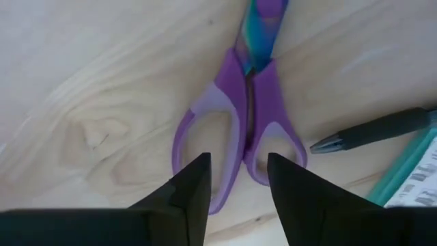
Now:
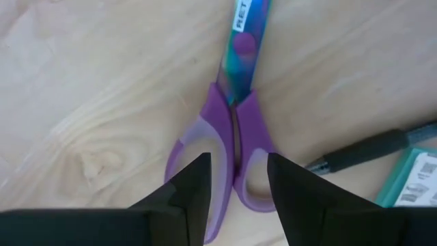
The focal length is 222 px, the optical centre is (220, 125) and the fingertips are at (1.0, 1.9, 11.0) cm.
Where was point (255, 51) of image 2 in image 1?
[280, 15]
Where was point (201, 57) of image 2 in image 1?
[219, 18]
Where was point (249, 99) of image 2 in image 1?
[268, 69]
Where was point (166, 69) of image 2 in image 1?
[179, 30]
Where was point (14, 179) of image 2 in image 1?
[13, 144]
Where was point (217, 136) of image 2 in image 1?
[231, 106]
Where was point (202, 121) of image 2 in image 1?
[216, 89]
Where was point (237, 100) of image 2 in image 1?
[256, 69]
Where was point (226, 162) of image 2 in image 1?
[238, 134]
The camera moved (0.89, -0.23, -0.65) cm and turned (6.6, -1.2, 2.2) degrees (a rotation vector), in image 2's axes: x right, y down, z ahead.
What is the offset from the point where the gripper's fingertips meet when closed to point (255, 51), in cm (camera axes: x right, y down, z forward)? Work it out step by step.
Match in image 1: (280, 15)
Lens distortion: small
Without the rotation = (280, 15) rotated by (-6.6, 1.2, -2.2) degrees = (278, 43)
Disparity in x = 278 - 255 = 23 px
Pixels from centre = 278 - 220 = 58 px
Depth = (focal length × move right - pixels from centre × move ahead) / disparity = (222 × 0.89 - 58 × (-0.65)) / 23 = (197.58 - (-37.7)) / 23 = 235.28 / 23 = 10.2 cm
Right of the camera = (x - centre x) × depth / focal length = (255 - 220) × 10.2 / 222 = 1.6 cm
Down from the camera = (y - centre y) × depth / focal length = (51 - 125) × 10.2 / 222 = -3.4 cm
Offset = (right, down, depth) - fingertips = (1.6, -3.4, 10.2) - (1.0, 1.9, 11.0) = (0.6, -5.3, -0.8) cm
Would the fingertips close on that exact spot? no
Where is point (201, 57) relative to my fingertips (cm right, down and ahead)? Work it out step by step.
Match in image 1: (219, 18)
Lens distortion: small
Without the rotation = (219, 18) rotated by (-6.6, 1.2, -2.2) degrees = (220, 48)
Disparity in x = 220 - 201 = 19 px
Pixels from centre = 220 - 220 = 0 px
Depth = (focal length × move right - pixels from centre × move ahead) / disparity = (222 × 0.89 - 0 × (-0.65)) / 19 = (197.58 - 0) / 19 = 197.58 / 19 = 10.4 cm
Right of the camera = (x - centre x) × depth / focal length = (201 - 220) × 10.4 / 222 = -0.9 cm
Down from the camera = (y - centre y) × depth / focal length = (57 - 125) × 10.4 / 222 = -3.2 cm
Offset = (right, down, depth) - fingertips = (-0.9, -3.2, 10.4) - (1.0, 1.9, 11.0) = (-1.9, -5.1, -0.6) cm
Would the fingertips close on that exact spot? no
